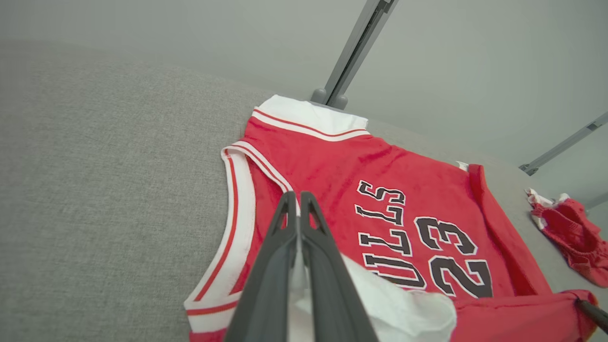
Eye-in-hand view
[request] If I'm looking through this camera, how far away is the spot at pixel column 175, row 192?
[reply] Looks like 0.193 meters.
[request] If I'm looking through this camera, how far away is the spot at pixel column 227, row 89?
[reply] Looks like 0.328 meters.
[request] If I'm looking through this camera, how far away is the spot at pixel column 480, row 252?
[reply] Looks like 0.268 meters.
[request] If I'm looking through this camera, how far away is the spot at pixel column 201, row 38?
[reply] Looks like 0.569 meters.
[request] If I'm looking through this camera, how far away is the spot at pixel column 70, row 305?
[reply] Looks like 0.129 meters.
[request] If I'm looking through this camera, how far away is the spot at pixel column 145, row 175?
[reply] Looks like 0.193 meters.
